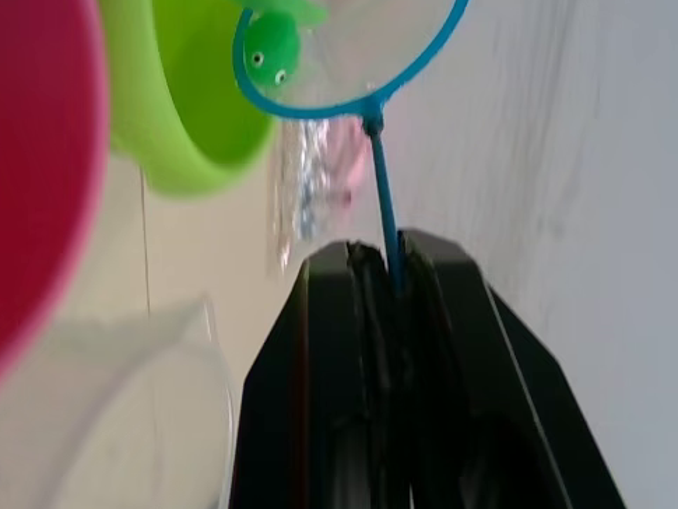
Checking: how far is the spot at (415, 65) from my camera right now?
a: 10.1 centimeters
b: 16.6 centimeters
b
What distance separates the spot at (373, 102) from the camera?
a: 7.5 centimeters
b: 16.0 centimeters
b
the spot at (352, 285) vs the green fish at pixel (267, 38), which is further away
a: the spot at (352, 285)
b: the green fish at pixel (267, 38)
b
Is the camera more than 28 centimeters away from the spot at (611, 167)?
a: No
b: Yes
b
